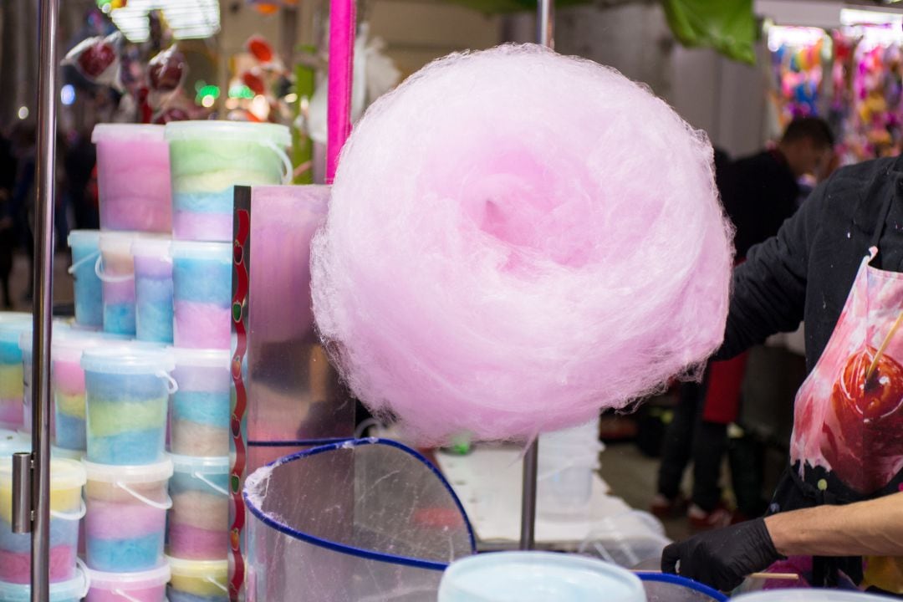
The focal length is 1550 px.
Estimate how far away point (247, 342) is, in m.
1.893
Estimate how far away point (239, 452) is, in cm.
192.6
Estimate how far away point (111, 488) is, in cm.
208.4
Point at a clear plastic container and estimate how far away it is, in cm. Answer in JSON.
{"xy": [221, 170], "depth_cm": 216.1}
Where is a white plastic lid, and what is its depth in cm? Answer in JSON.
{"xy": [228, 132], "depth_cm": 214.9}
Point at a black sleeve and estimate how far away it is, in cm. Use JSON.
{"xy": [771, 282], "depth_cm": 217.4}
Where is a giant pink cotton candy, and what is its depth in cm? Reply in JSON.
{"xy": [518, 247], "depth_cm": 166.4}
